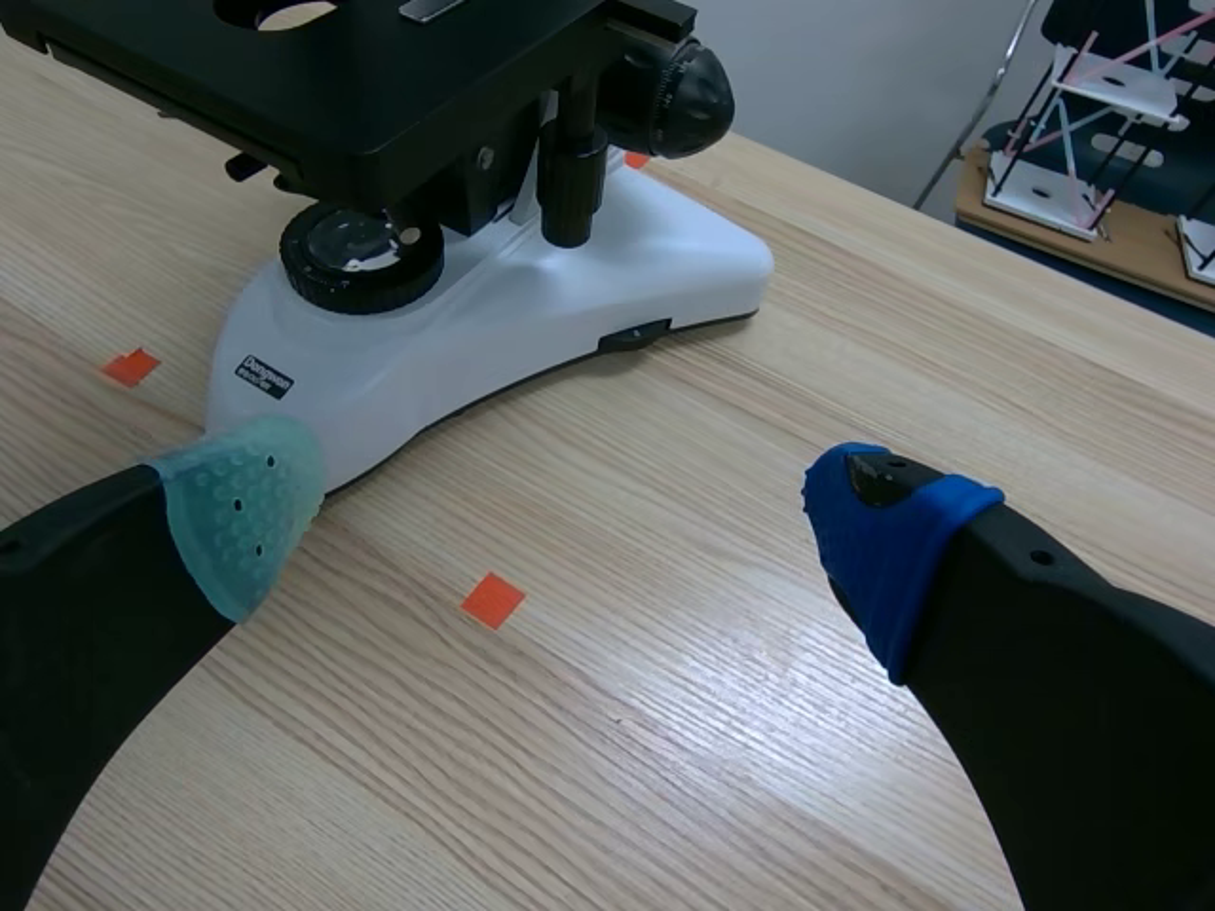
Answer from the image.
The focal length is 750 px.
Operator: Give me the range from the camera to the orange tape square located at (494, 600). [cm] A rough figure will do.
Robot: Roughly 31 cm.
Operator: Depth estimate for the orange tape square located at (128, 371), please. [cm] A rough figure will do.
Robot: Roughly 35 cm.
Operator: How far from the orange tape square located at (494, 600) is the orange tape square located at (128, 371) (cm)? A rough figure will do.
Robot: Roughly 21 cm.
